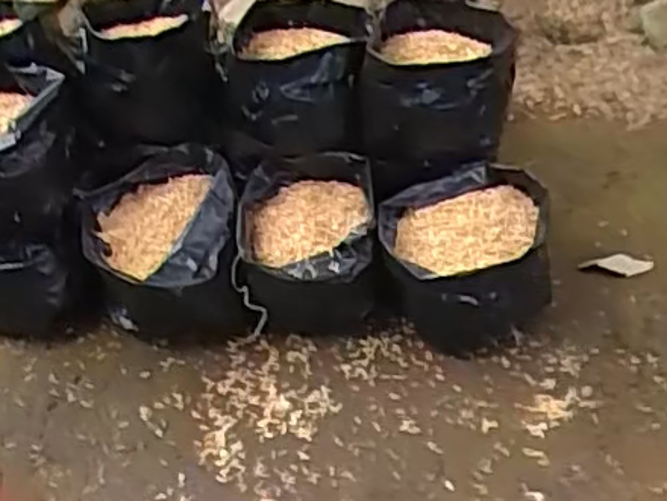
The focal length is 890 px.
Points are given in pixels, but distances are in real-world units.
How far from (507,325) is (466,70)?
24.5 cm

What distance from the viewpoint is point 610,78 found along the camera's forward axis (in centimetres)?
118.0

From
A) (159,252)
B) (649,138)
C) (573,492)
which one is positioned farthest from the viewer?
(649,138)

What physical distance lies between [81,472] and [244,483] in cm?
14.1

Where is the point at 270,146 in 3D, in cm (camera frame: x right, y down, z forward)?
(-6.3, -10.4, 88.9)

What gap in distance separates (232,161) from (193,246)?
12.7 centimetres

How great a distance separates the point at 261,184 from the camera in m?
0.906

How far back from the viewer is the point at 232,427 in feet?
2.567

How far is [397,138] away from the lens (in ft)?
2.899

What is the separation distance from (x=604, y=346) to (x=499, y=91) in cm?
26.4

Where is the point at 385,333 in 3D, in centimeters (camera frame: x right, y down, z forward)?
(5.1, 8.0, 86.7)

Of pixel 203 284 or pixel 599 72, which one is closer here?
pixel 203 284

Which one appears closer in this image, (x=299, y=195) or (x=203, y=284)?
(x=203, y=284)

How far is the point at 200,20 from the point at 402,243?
313 mm

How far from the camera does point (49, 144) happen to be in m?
0.795

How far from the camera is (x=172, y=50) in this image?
86.7 centimetres

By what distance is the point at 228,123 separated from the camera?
0.884 metres

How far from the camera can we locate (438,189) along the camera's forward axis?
88.3 cm

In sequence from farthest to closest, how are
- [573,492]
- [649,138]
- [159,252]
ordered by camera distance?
[649,138], [159,252], [573,492]

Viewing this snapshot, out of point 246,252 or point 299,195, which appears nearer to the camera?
point 246,252

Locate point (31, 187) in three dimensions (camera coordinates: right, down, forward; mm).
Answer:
(-265, -55, 777)

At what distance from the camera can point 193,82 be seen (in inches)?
34.63

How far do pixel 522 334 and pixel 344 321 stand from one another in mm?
171
